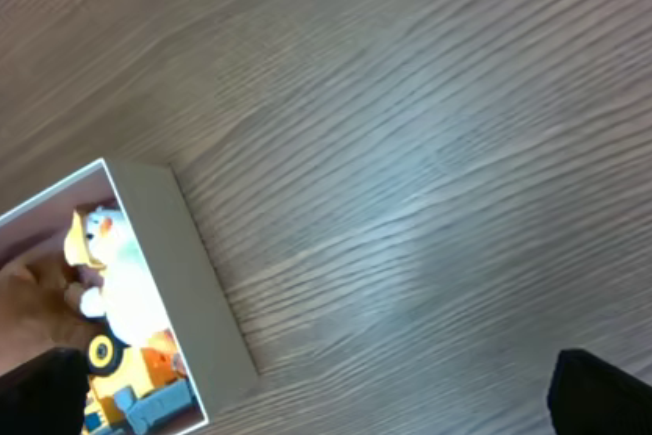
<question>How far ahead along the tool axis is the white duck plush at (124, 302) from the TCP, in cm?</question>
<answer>About 22.8 cm, forward only.</answer>
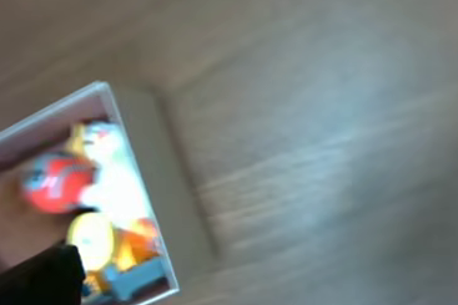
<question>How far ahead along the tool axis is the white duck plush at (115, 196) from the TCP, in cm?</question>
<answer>About 23.7 cm, forward only.</answer>
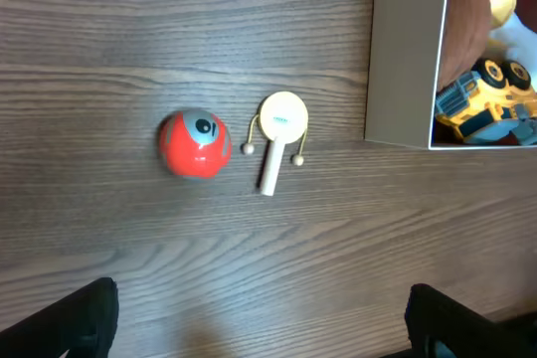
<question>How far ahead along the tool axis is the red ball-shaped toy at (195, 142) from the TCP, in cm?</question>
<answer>About 16.1 cm, forward only.</answer>
